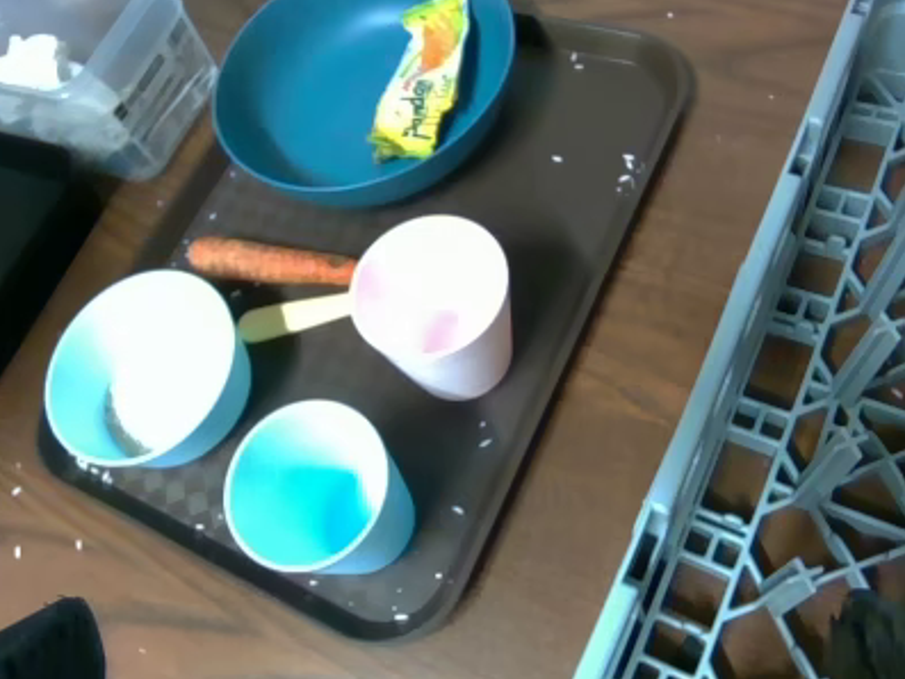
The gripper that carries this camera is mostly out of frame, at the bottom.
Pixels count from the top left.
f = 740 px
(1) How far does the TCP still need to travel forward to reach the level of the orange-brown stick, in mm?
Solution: ~380 mm
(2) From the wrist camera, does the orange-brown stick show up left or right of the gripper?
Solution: Left
